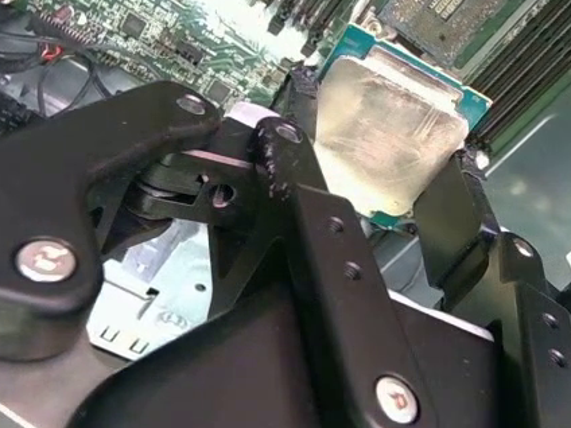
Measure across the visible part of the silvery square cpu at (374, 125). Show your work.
Physical size ≈ 4.1 cm
Edges: (318, 91), (442, 166)
Size in pixels = √((442 - 318)² + (166 - 91)²) = 145 px
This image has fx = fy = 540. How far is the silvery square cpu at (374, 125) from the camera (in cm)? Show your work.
Depth = focal length · physical size / size in pixels = 540 · 4.1 / 145 = 15.3 cm
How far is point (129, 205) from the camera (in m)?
0.10
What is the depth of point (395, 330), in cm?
7.2
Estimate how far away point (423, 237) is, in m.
0.15
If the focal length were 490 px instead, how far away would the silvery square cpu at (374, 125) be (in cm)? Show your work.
Depth = focal length · physical size / size in pixels = 490 · 4.1 / 145 = 13.9 cm
